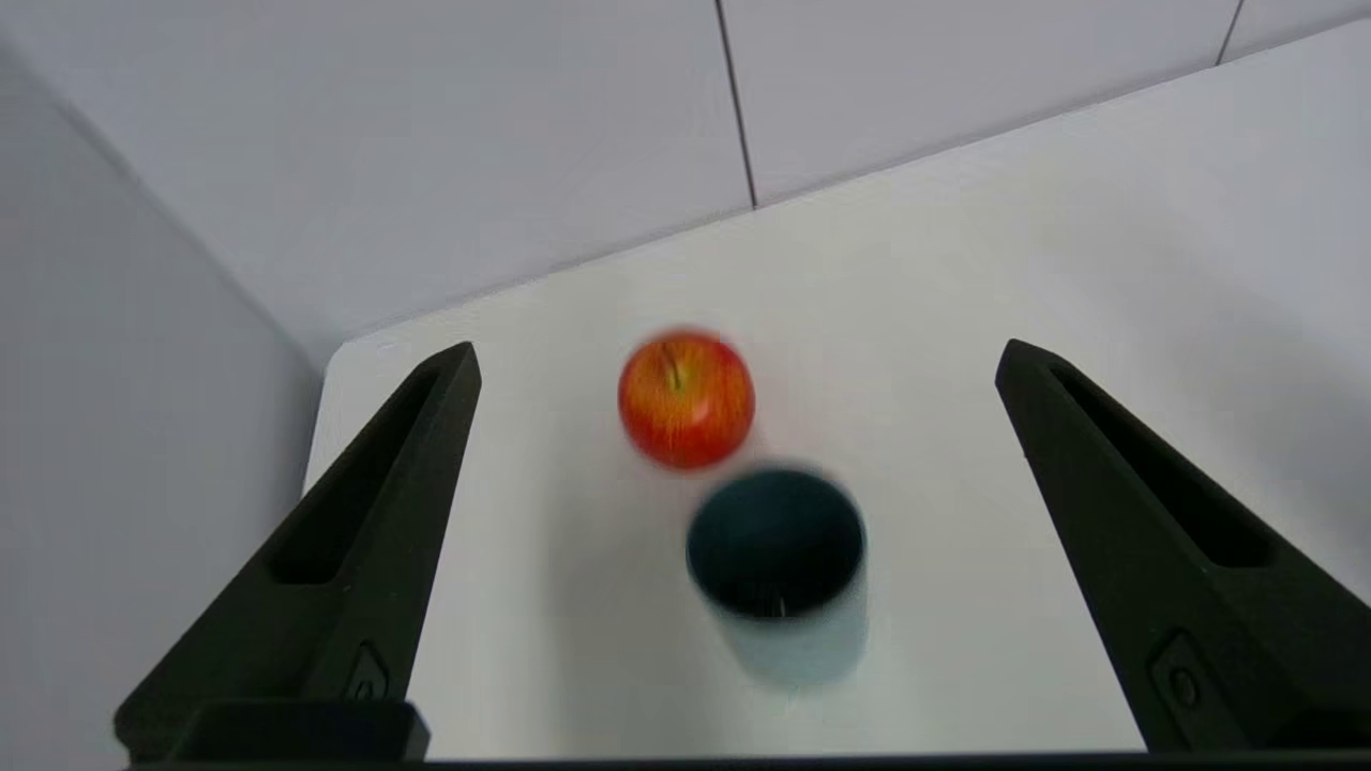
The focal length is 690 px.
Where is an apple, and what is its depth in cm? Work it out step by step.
Pixel: (688, 405)
Edges: (664, 334), (708, 465)
Size in pixels = √((708 − 664)² + (465 − 334)²) = 138 px
Physical size ≈ 7.9 cm
Depth = focal length × physical size / size in pixels = 690 × 7.9 / 138 = 39.5 cm
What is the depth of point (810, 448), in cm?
41.6
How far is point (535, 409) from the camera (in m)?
0.49
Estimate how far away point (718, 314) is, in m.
0.51
